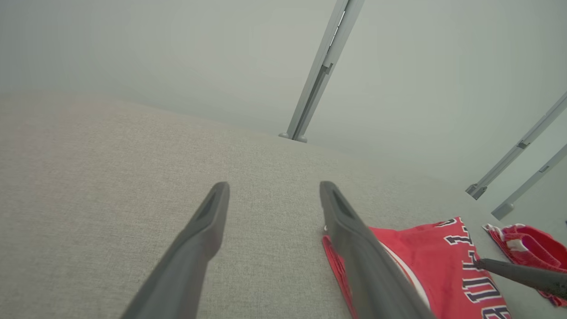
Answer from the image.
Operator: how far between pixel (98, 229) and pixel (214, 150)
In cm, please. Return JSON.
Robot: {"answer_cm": 18}
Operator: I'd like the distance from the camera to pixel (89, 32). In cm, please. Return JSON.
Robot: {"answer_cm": 53}
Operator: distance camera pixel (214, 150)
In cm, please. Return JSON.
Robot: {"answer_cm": 35}
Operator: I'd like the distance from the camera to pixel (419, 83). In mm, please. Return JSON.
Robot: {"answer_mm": 755}
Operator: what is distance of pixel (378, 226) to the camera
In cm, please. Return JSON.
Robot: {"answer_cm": 33}
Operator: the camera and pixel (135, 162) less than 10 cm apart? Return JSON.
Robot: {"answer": false}
